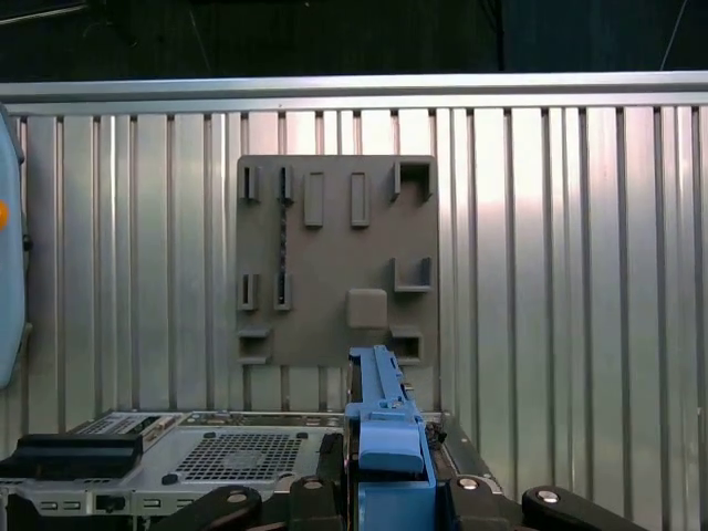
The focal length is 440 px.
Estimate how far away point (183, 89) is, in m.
0.458
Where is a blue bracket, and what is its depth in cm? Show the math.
Location: (11, 154)
Endpoints: (12, 133), (12, 370)
Size in the image = 370 − 133 = 237 px
Real size ≈ 23.4 cm
Distance = focal length × real size ÷ size in the image = 440 × 23.4 ÷ 237 = 43.4 cm
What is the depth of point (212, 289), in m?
0.457
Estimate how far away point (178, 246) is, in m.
0.457
